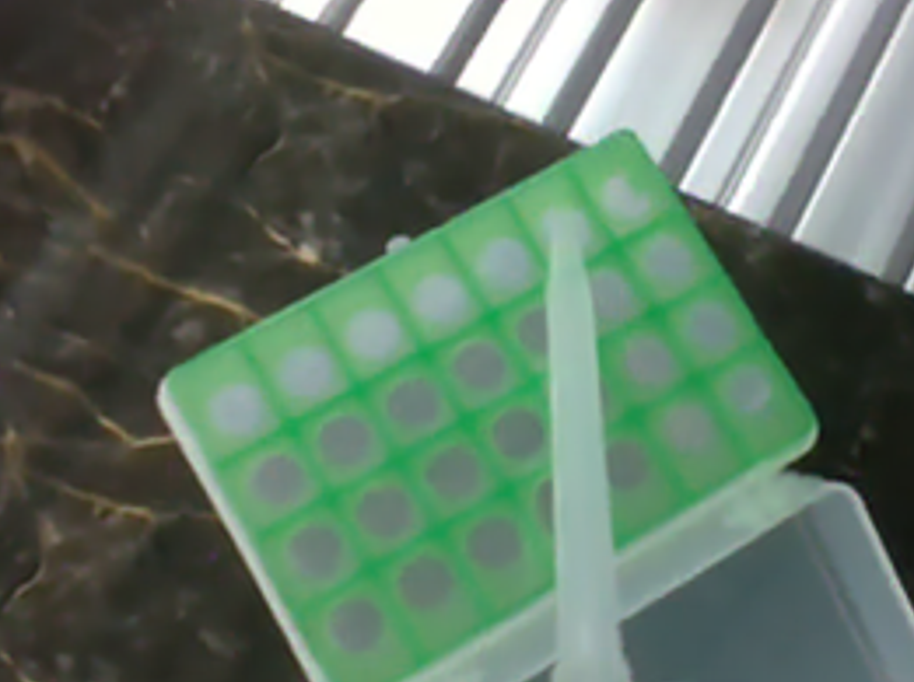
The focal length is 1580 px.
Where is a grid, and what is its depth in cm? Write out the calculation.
Location: (355, 417)
Endpoints: (248, 551), (725, 279)
Size in the image = sqrt((725 - 248)^2 + (551 - 279)^2) = 549 px
Physical size: about 12.1 cm
Depth = focal length * physical size / size in the image = 1580 * 12.1 / 549 = 34.8 cm
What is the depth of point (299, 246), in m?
0.489
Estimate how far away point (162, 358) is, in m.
0.476
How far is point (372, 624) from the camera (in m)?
0.335
